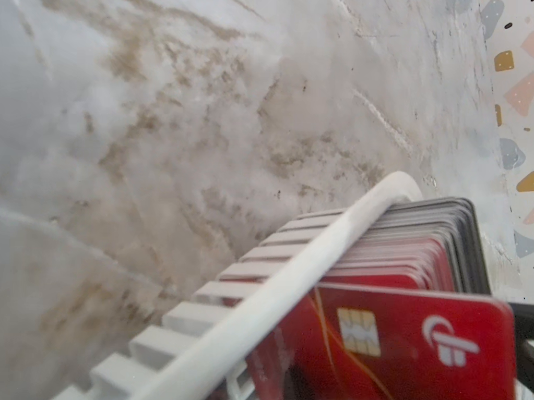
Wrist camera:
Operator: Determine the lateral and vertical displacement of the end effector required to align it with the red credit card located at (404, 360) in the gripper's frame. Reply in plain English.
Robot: Roughly 3.0 cm to the right and 2.6 cm up.
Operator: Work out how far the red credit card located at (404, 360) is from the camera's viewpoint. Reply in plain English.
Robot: 7.2 cm.
